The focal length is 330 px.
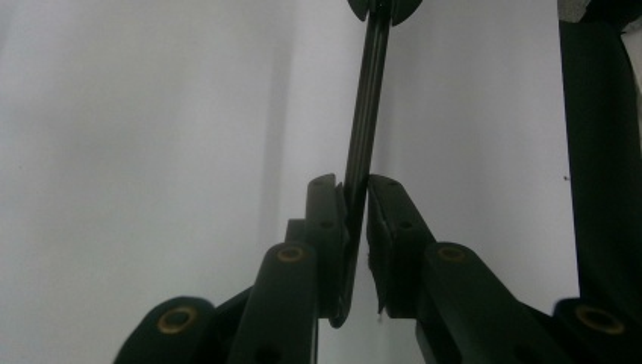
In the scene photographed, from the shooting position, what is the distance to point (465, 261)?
6.8 cm

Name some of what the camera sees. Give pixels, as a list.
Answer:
- rod (365, 152)

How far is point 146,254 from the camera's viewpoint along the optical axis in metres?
0.151

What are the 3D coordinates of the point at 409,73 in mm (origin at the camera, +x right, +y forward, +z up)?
(48, 178, 59)

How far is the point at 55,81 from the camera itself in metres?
0.172

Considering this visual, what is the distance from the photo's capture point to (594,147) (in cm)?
23.0

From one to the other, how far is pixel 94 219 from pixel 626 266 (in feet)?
1.038

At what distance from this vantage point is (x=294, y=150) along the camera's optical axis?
0.166 m

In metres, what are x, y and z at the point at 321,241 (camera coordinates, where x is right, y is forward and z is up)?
(0.000, 0.077, -0.014)

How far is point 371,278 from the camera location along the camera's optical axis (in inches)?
5.81

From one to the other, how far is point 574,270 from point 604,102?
5.97 inches

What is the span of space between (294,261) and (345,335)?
0.093 m

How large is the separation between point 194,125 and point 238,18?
0.067 meters

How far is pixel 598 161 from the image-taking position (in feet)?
0.748

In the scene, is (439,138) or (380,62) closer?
(380,62)

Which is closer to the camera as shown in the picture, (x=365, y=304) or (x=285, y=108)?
(x=365, y=304)

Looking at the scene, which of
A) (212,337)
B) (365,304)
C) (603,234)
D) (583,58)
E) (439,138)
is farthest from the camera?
(583,58)

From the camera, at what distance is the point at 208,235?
154 mm
